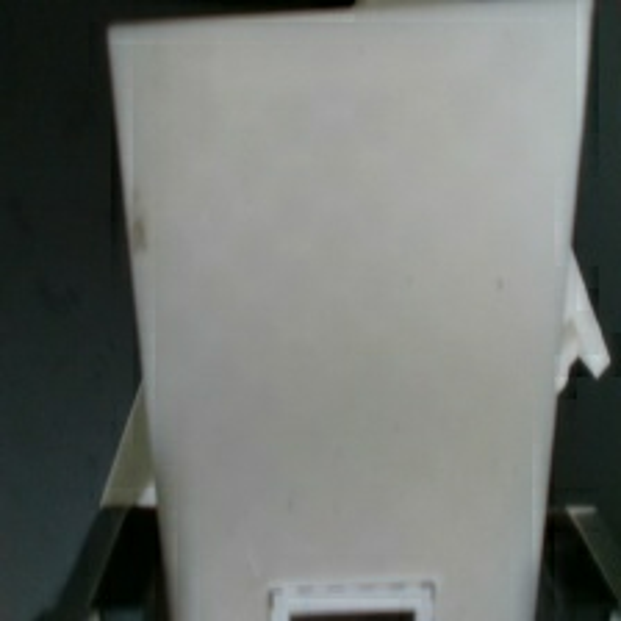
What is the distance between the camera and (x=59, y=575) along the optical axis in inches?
10.30

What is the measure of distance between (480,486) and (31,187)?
225 millimetres

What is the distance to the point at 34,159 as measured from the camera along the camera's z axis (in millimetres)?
213

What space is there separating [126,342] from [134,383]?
0.047 feet

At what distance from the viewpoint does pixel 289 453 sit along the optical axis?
2.73 inches

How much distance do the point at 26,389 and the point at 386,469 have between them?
0.774 feet

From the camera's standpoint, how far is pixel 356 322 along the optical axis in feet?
0.216

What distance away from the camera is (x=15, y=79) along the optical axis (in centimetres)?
20.4

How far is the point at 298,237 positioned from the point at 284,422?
1.7 centimetres

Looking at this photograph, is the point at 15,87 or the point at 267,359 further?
the point at 15,87

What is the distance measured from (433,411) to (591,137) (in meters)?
0.215

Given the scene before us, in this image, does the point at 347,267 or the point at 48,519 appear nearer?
the point at 347,267

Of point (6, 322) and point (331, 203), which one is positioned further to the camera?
point (6, 322)

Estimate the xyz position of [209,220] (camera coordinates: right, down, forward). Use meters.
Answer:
(-0.015, -0.007, 0.063)

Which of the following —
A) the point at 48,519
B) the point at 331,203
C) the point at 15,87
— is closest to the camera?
the point at 331,203

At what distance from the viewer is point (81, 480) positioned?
0.250 metres

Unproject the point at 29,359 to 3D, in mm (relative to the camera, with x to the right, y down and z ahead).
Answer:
(-152, 16, 233)

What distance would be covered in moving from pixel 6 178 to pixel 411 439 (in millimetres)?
224

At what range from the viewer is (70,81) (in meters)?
0.206

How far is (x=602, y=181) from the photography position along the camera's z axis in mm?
237

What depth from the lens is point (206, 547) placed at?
7.2cm

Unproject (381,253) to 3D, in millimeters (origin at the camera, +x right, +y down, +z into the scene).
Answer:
(10, -4, 64)

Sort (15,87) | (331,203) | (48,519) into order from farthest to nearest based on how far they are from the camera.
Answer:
(48,519)
(15,87)
(331,203)
